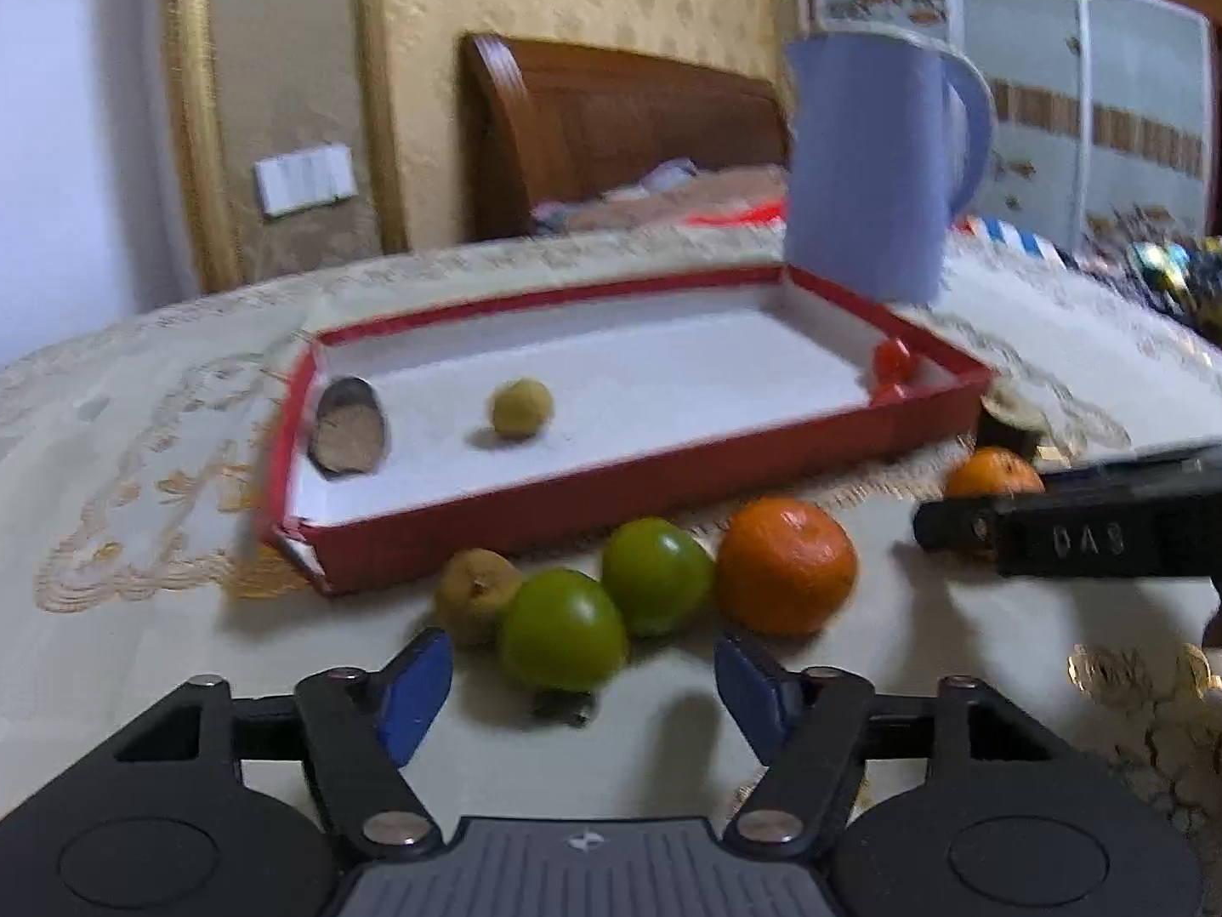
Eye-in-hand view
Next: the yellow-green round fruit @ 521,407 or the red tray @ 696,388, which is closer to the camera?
The yellow-green round fruit is in front.
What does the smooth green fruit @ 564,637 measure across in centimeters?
3.3 cm wide.
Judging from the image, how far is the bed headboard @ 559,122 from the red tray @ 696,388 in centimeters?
approx 118.9 cm
